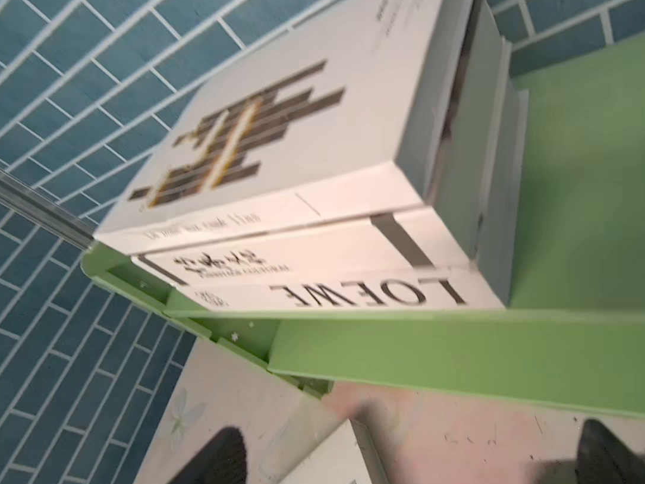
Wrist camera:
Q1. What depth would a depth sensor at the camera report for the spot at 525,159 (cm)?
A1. Somewhere near 24.7 cm.

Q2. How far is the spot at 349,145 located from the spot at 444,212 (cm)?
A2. Just about 5.0 cm.

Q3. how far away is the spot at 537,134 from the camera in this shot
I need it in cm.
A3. 25.3 cm or so.

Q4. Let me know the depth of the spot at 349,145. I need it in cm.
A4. Around 17.7 cm.

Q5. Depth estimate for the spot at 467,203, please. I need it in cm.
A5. Around 18.8 cm.

